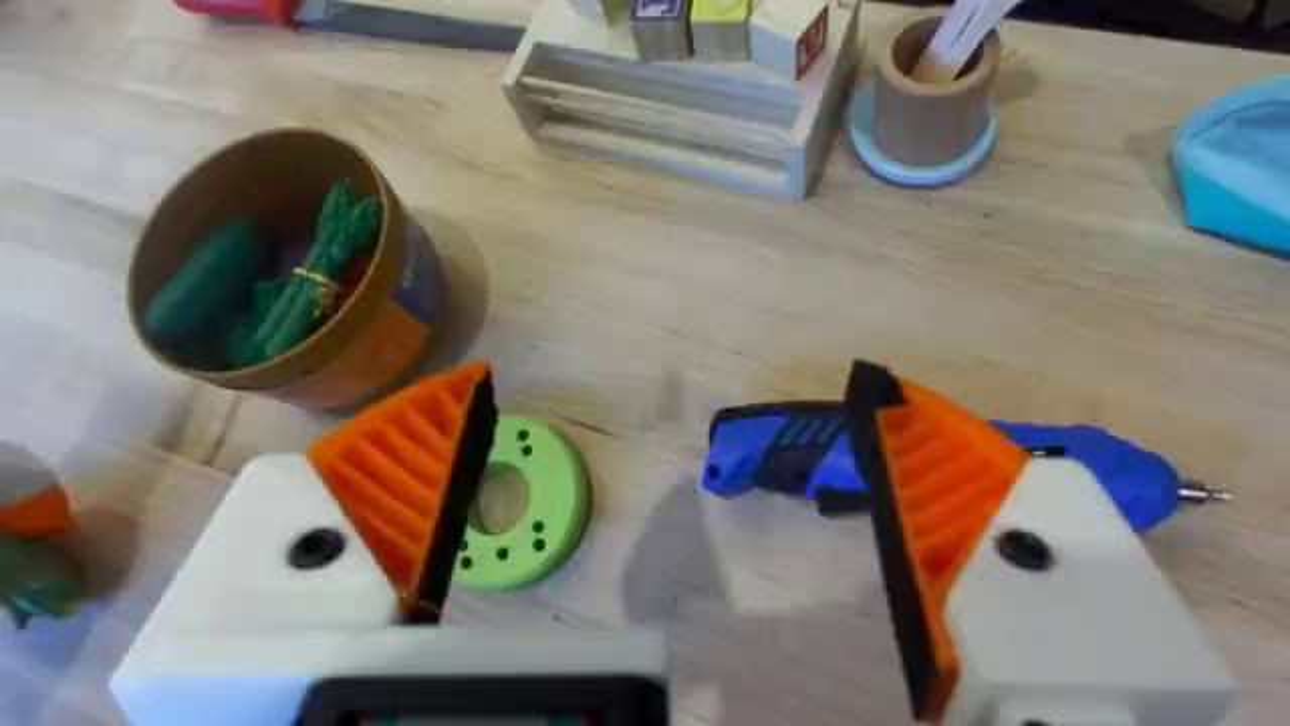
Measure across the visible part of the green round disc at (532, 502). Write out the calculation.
Physical size ≈ 8.0 cm
Opposite edges: (507, 588), (554, 431)
Apparent size = √((554 - 507)² + (588 - 431)²) = 164 px
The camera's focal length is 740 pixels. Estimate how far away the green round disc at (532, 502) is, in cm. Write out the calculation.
Depth = focal length × physical size / apparent size = 740 × 8.0 / 164 = 36.1 cm
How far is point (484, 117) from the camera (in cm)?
49.3
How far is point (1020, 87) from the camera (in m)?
0.431
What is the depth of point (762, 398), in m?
0.391
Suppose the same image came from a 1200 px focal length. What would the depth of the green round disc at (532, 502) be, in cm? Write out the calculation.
Depth = focal length × physical size / apparent size = 1200 × 8.0 / 164 = 58.5 cm
